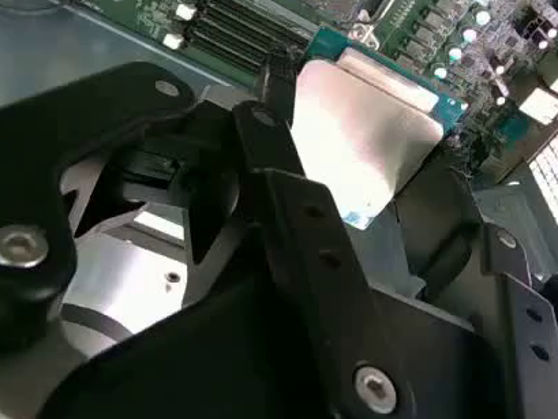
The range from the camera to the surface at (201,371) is 66 mm.
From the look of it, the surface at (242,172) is 96 mm from the camera.
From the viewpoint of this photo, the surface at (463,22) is 305 mm away.
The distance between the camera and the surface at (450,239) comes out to 124 mm.
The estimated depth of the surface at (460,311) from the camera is 103 mm.
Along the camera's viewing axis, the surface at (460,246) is 119 mm out.
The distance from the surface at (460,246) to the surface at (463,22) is 231 mm.
